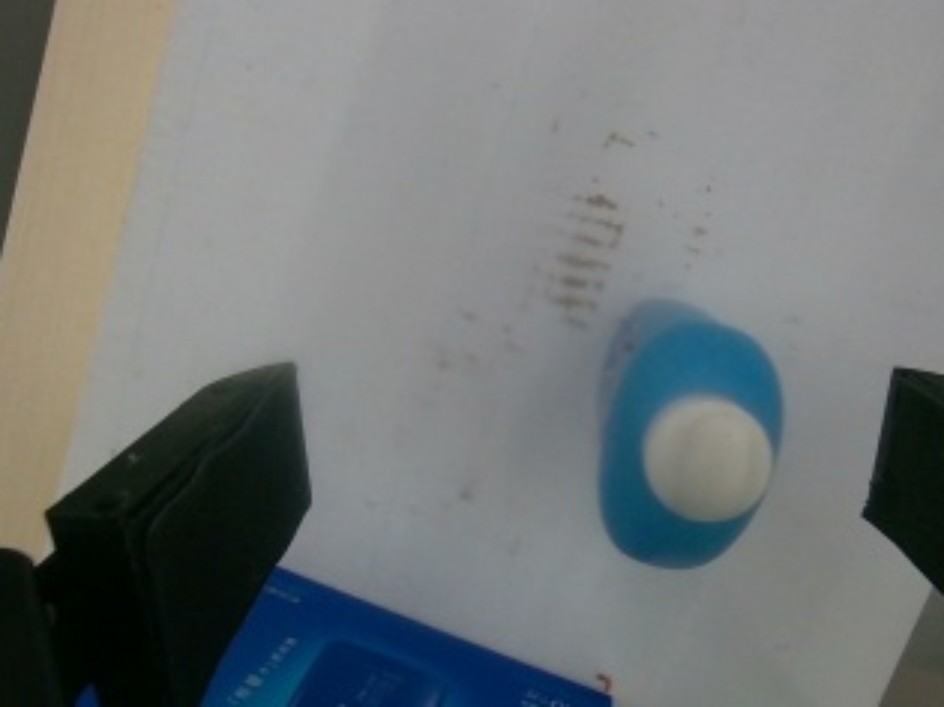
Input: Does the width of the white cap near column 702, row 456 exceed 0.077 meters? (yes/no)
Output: no
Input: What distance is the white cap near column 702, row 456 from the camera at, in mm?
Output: The estimated depth of the white cap near column 702, row 456 from the camera is 166 millimeters.
